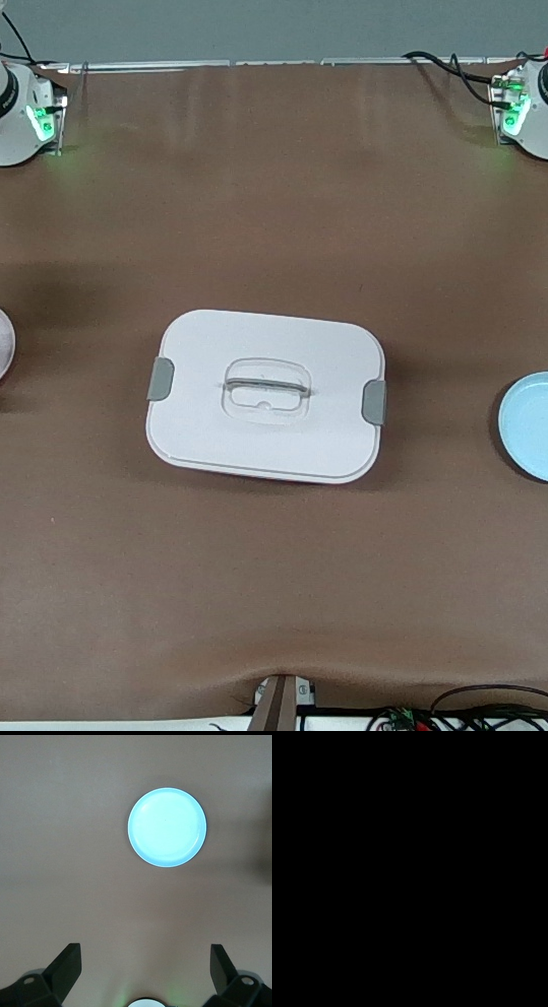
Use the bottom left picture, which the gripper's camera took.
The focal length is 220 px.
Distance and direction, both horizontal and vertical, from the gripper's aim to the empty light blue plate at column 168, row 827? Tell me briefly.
Shift 3.1 cm right and 14.0 cm up.

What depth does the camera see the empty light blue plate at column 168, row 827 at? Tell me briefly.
Maybe 53.4 cm.

